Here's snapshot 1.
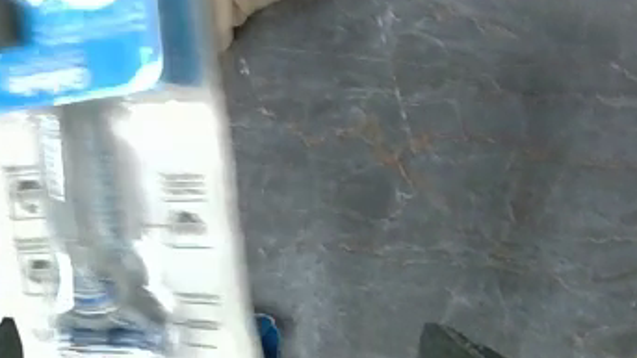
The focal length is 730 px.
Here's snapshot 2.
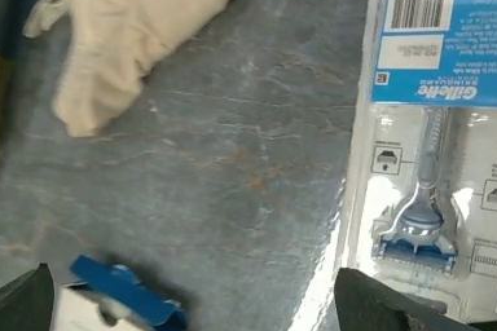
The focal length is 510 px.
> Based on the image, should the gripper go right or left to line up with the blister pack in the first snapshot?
Left.
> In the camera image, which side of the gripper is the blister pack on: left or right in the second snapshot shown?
Right.
